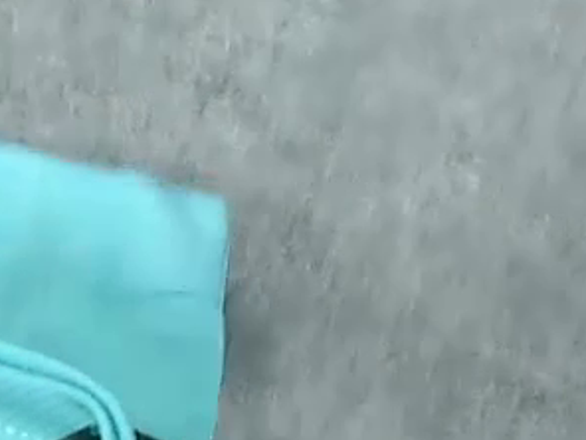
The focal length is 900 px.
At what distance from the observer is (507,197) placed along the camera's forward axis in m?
0.316

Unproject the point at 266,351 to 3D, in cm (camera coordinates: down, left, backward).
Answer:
(4.1, 0.8, -28.0)

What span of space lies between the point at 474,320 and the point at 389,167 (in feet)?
0.189

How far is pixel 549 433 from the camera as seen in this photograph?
1.001 feet

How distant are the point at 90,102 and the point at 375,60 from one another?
0.096m

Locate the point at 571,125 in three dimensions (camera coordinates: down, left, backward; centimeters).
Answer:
(-3.1, -9.4, -32.8)

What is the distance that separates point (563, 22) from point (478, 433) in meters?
0.145

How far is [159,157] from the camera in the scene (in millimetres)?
281

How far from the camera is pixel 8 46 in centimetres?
27.4

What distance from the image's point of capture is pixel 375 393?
0.290 metres

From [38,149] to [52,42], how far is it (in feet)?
0.114

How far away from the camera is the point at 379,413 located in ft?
0.948

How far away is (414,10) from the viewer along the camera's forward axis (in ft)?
1.044

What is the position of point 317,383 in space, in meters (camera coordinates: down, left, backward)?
(0.052, -0.008, -0.284)

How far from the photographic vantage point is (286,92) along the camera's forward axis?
29.8cm

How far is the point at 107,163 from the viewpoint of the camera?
10.86 inches

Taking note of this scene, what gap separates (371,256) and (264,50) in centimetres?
7.5

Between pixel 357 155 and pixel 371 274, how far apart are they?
0.039 metres
